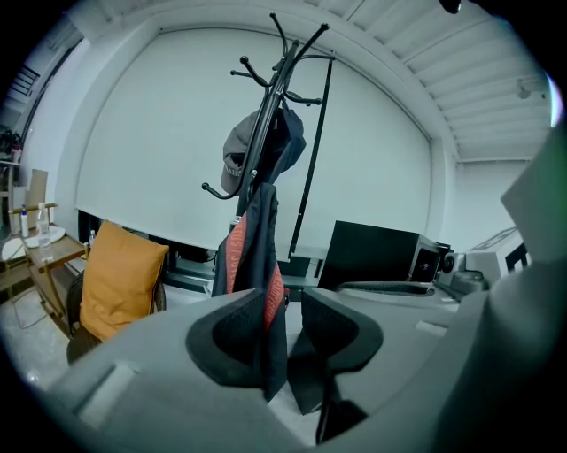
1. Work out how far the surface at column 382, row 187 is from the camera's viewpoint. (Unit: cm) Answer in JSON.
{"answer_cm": 88.5}
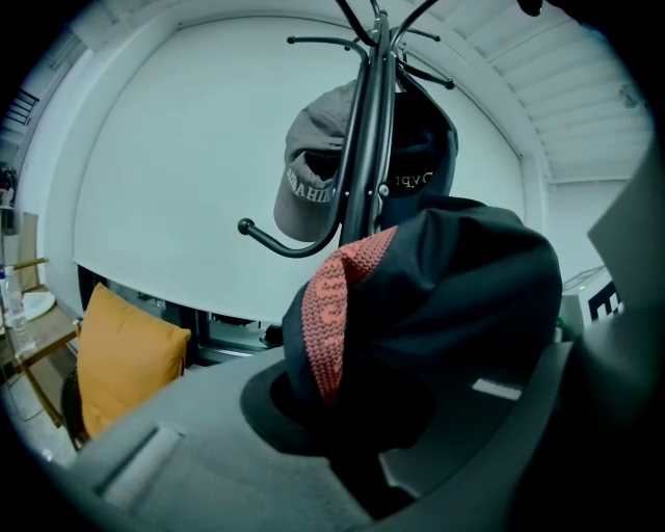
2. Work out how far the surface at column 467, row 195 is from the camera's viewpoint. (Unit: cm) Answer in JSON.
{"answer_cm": 64.1}
